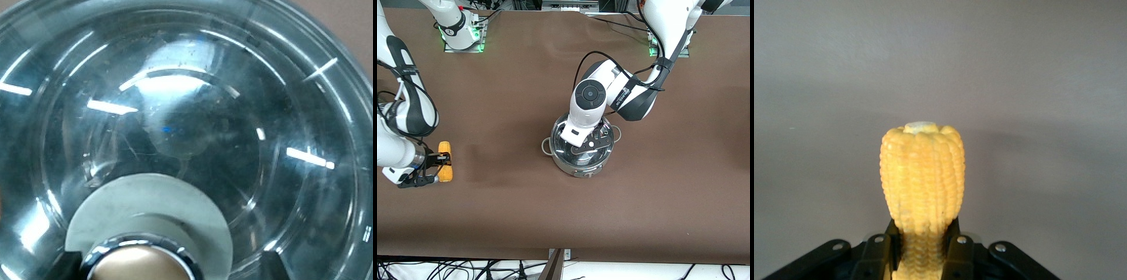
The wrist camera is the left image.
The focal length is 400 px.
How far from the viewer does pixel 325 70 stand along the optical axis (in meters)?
0.179

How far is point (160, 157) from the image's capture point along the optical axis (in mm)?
205

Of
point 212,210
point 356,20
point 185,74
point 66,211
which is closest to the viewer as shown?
point 212,210

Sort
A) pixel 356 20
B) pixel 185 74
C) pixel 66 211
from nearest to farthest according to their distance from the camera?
pixel 185 74 → pixel 66 211 → pixel 356 20

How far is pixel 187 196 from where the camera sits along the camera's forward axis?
0.164 m

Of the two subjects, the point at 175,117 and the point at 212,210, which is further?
the point at 175,117

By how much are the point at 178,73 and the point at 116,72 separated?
3.1 cm

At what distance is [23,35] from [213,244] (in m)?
0.128

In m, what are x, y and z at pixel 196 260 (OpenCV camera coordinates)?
(0.004, 0.044, 0.146)

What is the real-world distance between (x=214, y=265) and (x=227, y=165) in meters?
0.054

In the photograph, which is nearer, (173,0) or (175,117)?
(173,0)

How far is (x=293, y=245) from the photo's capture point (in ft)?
0.688

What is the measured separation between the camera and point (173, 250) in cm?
14.2

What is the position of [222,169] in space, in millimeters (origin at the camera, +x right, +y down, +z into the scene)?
(19, 15, 204)

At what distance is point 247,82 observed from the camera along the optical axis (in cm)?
19.3

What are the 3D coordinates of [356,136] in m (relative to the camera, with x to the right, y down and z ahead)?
(0.081, -0.001, 0.186)

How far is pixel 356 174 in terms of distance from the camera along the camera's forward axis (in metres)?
0.192

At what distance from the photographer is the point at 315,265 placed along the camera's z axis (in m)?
0.208

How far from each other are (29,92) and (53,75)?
0.015 meters

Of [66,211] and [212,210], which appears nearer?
[212,210]

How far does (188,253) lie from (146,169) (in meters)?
0.069

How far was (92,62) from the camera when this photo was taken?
0.648 ft

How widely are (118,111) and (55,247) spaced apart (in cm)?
8.6
